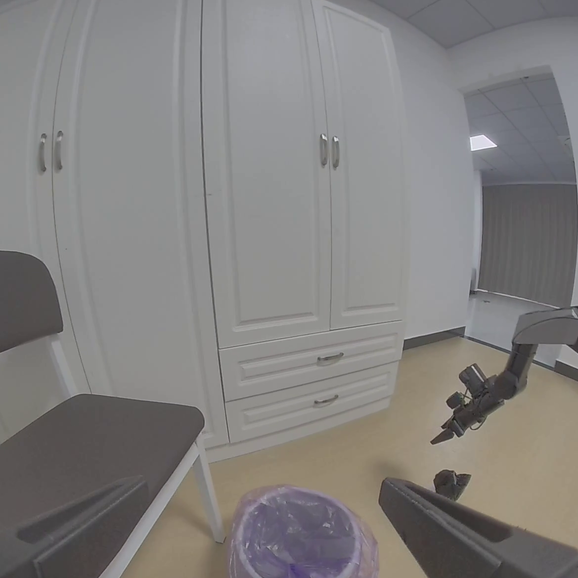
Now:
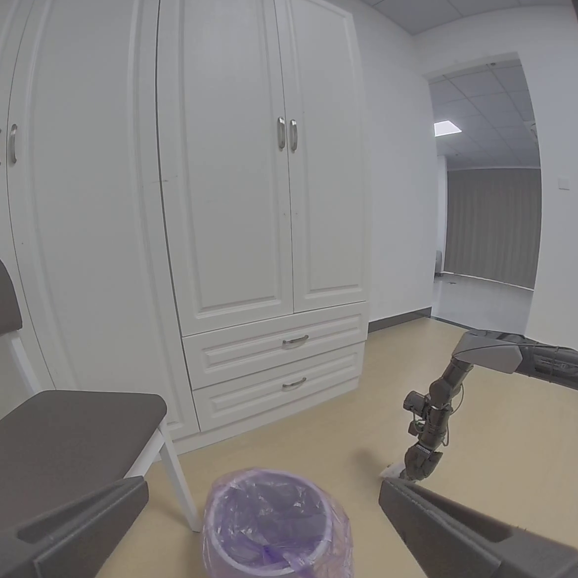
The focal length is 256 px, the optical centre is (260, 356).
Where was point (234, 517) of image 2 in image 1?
[261, 532]
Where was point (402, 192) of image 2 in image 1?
[438, 208]
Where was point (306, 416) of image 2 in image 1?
[335, 434]
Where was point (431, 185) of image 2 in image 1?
[468, 201]
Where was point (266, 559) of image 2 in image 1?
[291, 577]
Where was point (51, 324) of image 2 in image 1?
[91, 329]
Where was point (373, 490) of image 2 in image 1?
hidden
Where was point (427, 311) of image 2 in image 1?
[461, 330]
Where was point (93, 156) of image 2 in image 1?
[138, 167]
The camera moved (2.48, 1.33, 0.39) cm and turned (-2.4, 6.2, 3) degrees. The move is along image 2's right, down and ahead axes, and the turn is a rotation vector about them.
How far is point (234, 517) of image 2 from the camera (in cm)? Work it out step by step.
Same point in image 1: (261, 532)
Lens distortion: too large to triangulate
Depth ~ 47.1 cm
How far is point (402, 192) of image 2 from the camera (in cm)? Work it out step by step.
Same point in image 1: (438, 208)
Lens distortion: too large to triangulate
Depth ~ 161.6 cm
